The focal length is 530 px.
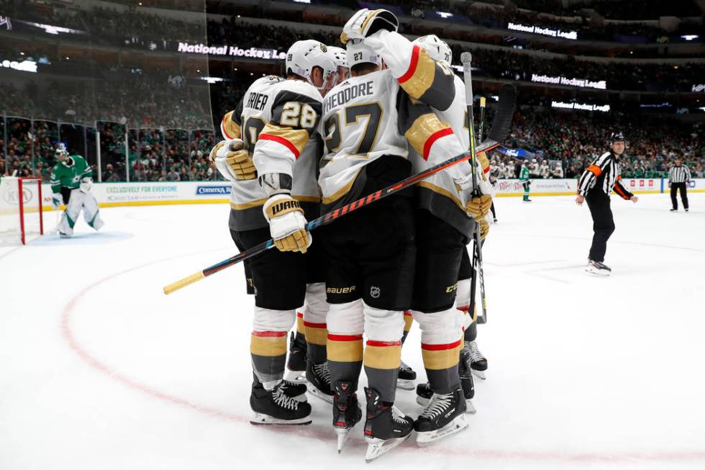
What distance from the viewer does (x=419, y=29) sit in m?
27.9

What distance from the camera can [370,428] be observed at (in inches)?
74.3

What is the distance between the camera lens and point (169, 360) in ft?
9.43

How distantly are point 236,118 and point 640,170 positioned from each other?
2094cm

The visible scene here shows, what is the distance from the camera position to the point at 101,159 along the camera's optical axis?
1304 cm

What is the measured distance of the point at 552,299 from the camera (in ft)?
13.9

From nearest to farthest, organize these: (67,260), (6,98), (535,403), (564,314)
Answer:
(535,403)
(564,314)
(67,260)
(6,98)

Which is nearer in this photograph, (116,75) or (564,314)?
(564,314)

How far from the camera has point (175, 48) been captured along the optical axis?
41.1ft

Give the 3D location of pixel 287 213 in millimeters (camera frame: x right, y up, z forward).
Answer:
(-230, 76, 1881)

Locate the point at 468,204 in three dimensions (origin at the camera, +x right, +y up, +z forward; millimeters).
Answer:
(436, 113, 1997)

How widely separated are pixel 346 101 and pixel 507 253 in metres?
4.92

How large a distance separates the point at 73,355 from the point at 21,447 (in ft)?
3.50

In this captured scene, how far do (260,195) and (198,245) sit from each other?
16.9ft

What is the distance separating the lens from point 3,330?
11.1ft

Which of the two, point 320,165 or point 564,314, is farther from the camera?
point 564,314

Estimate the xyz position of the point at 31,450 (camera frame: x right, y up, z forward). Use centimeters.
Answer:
(-116, -78, 193)

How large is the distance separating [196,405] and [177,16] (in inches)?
486

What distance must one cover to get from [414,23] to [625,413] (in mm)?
27715

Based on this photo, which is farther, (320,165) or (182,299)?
(182,299)

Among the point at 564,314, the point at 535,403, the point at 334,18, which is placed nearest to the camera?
the point at 535,403

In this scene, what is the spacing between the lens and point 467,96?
1.94 m

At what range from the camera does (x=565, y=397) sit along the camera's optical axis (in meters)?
2.40
